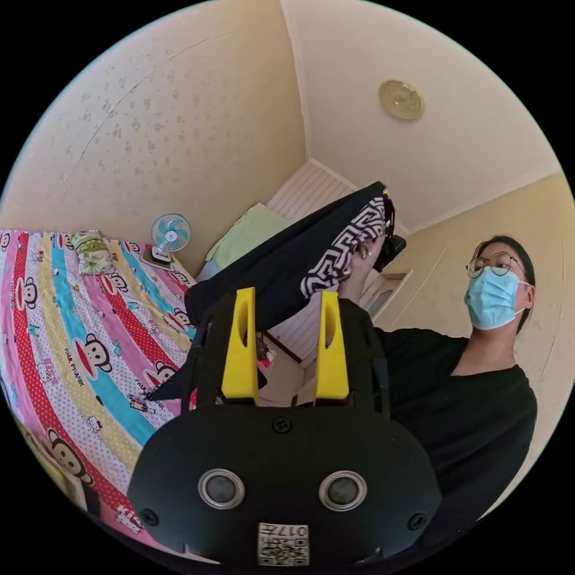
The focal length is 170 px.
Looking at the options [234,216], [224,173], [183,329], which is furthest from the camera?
[234,216]

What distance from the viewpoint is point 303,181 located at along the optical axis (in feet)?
7.77

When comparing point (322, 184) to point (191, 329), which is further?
point (322, 184)

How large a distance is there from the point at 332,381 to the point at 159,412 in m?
0.77

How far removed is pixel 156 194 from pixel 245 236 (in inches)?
50.02

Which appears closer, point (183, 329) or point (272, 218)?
point (183, 329)

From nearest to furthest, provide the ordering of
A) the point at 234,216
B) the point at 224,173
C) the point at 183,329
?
the point at 183,329, the point at 224,173, the point at 234,216

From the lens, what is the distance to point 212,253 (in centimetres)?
211.7

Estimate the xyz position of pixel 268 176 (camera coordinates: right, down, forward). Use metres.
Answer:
(-0.303, -1.582, 1.976)

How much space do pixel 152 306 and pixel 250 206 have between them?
1915 millimetres

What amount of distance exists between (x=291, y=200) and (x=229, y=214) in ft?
3.29

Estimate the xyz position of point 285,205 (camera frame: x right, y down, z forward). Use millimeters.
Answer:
(-84, -1347, 2411)

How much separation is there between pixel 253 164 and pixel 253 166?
31 mm

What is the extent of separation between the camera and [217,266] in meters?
2.16

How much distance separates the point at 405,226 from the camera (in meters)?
2.24

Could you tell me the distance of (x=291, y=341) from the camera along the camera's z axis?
2.71 meters

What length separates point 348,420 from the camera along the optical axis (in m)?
0.05

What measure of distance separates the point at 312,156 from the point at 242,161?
1372 millimetres

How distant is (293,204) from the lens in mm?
2403

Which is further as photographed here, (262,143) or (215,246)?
(215,246)

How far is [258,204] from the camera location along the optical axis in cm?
215.9

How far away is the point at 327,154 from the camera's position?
6.411 feet

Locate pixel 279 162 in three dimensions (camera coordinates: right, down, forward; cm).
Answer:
(-15.6, -178.1, 188.9)
